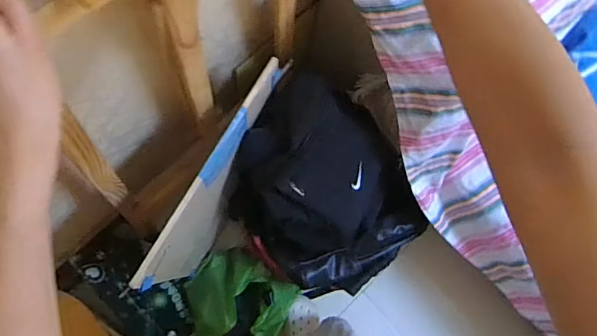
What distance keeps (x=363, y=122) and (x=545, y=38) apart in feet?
2.762

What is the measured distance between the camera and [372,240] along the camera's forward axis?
3.673 feet

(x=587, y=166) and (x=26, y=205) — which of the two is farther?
(x=26, y=205)

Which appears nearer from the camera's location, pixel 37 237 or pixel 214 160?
pixel 37 237

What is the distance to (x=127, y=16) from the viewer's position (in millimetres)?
601

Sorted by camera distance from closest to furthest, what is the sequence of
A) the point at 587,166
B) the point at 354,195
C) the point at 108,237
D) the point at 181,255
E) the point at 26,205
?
the point at 587,166 → the point at 26,205 → the point at 354,195 → the point at 181,255 → the point at 108,237

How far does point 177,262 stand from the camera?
1.123 metres

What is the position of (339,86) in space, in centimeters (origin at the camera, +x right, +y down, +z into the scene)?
(10.7, -20.4, 117.6)

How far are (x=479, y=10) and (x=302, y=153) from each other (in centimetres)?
65.1

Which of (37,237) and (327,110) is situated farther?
(327,110)

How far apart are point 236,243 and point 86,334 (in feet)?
1.402

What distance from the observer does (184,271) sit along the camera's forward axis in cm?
117.9

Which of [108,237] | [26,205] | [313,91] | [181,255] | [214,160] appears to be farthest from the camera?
[108,237]

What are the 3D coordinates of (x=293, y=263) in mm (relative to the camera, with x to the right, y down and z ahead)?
(-9, 224, 1076)

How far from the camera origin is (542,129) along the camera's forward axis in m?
0.257

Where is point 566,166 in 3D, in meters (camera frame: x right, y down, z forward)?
(0.147, 0.000, 0.246)

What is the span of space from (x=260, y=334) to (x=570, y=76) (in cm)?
110.3

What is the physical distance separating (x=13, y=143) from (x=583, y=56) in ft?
3.498

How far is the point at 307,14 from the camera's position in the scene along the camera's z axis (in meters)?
1.012

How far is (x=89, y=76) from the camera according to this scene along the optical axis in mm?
618

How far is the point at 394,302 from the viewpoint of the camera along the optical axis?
1.392 meters

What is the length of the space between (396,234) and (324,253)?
0.212 metres

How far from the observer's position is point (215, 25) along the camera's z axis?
775 millimetres
